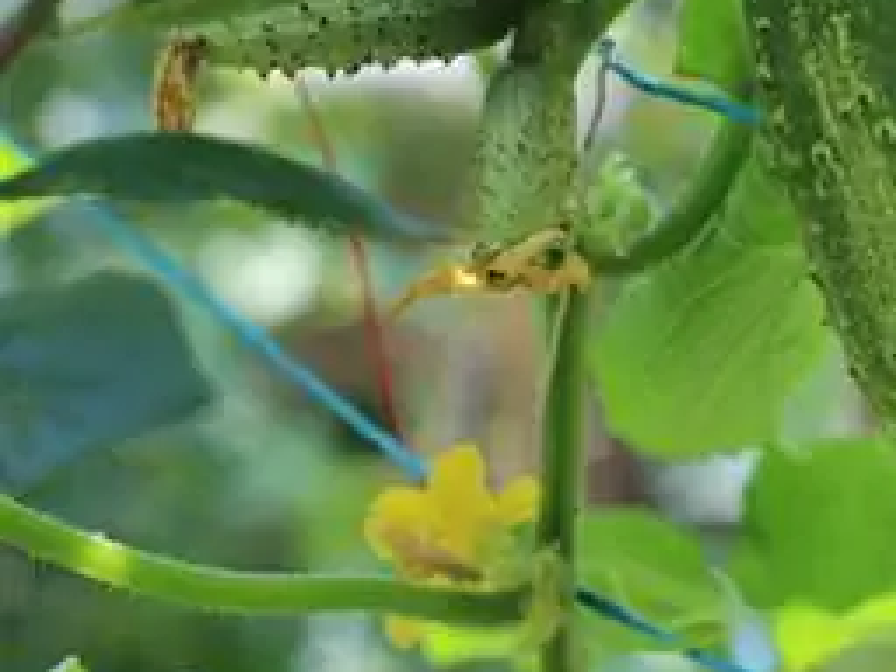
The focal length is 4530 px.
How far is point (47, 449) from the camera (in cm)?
71.3
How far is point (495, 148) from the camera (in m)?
0.649
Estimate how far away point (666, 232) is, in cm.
70.4
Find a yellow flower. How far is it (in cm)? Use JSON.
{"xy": [453, 530], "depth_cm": 69.6}
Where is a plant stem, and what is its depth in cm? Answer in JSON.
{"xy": [565, 505], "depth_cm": 69.1}
